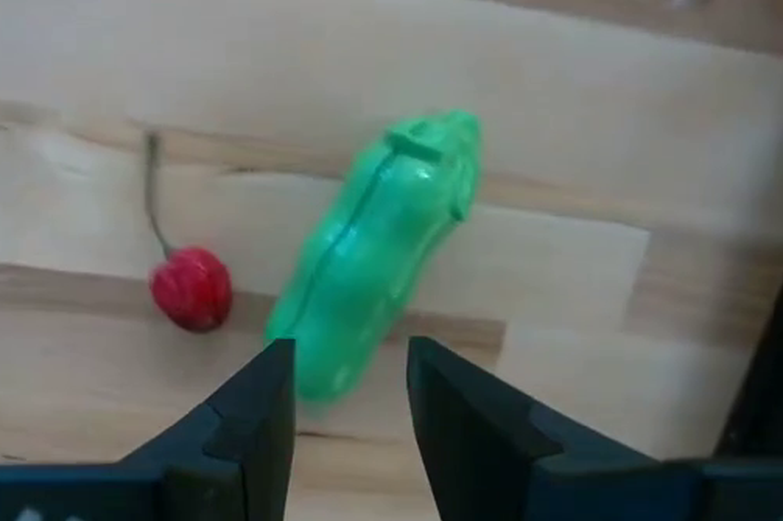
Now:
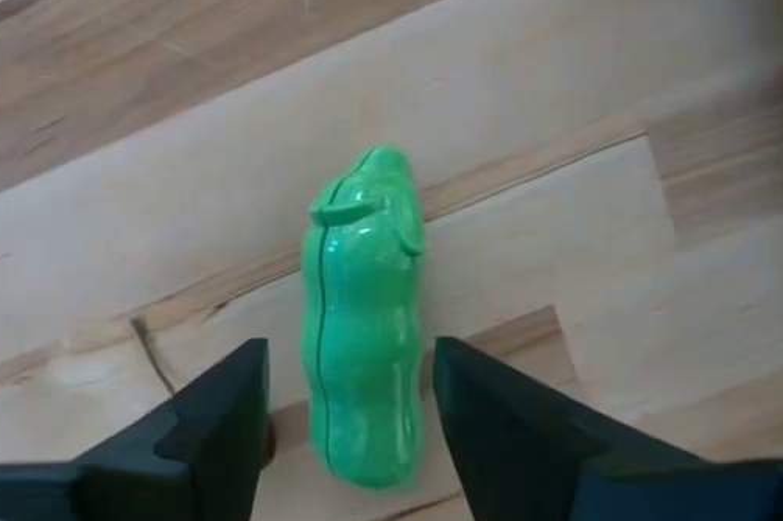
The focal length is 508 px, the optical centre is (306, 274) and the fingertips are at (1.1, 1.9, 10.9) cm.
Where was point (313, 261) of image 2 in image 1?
[363, 179]
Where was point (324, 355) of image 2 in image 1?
[328, 268]
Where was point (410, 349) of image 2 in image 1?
[397, 302]
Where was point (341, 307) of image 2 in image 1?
[365, 234]
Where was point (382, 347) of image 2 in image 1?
[376, 288]
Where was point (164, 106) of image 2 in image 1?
out of view
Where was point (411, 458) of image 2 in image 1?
[343, 389]
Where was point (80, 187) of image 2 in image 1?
out of view
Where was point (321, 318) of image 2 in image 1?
[339, 234]
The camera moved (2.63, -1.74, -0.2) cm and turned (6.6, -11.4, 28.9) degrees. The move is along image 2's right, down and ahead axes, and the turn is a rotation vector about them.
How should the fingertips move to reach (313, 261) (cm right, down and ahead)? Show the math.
Match in image 1: (363, 179)
Lens distortion: small
Corrected for the turn = (363, 179) rotated by (-6.6, 11.4, -28.9) degrees = (422, 193)
Disparity in x = 422 - 313 = 109 px
Pixels from centre = 422 - 306 = 116 px
Depth = (focal length * move right - pixels from centre * move ahead) / disparity = (508 * 2.63 - 116 * (-0.2)) / 109 = (1336.04 - (-23.2)) / 109 = 1359.24 / 109 = 12.5 cm
Right of the camera = (x - centre x) * depth / focal length = (313 - 306) * 12.5 / 508 = 0.2 cm
Down from the camera = (y - centre y) * depth / focal length = (261 - 274) * 12.5 / 508 = -0.3 cm
Offset = (right, down, depth) - fingertips = (0.2, -0.3, 12.5) - (1.1, 1.9, 10.9) = (-0.9, -2.2, 1.6) cm
Is that point where the fingertips would close? no
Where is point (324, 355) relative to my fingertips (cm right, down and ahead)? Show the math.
Match in image 1: (328, 268)
Lens distortion: small
Corrected for the turn = (328, 268) rotated by (-6.6, 11.4, -28.9) degrees = (436, 289)
Disparity in x = 436 - 324 = 112 px
Pixels from centre = 436 - 306 = 130 px
Depth = (focal length * move right - pixels from centre * move ahead) / disparity = (508 * 2.63 - 130 * (-0.2)) / 112 = (1336.04 - (-26)) / 112 = 1362.04 / 112 = 12.2 cm
Right of the camera = (x - centre x) * depth / focal length = (324 - 306) * 12.2 / 508 = 0.4 cm
Down from the camera = (y - centre y) * depth / focal length = (355 - 274) * 12.2 / 508 = 1.9 cm
Offset = (right, down, depth) - fingertips = (0.4, 1.9, 12.2) - (1.1, 1.9, 10.9) = (-0.7, 0.0, 1.3) cm
Is that point where the fingertips would close? maybe
